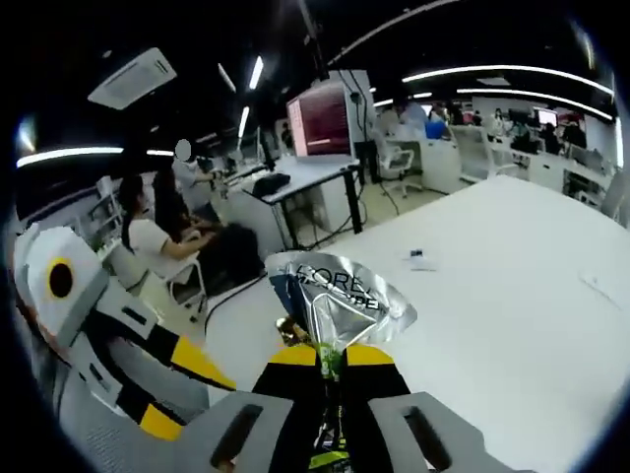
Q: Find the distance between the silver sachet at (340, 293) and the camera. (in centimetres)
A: 11.4 centimetres
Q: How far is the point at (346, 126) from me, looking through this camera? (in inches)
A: 17.4 inches
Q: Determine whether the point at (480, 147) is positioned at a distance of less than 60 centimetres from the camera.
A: No
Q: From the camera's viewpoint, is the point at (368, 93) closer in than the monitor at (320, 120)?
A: No
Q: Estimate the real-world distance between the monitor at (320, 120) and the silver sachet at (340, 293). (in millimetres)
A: 561 millimetres
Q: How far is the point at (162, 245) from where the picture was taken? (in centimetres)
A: 82.0 centimetres
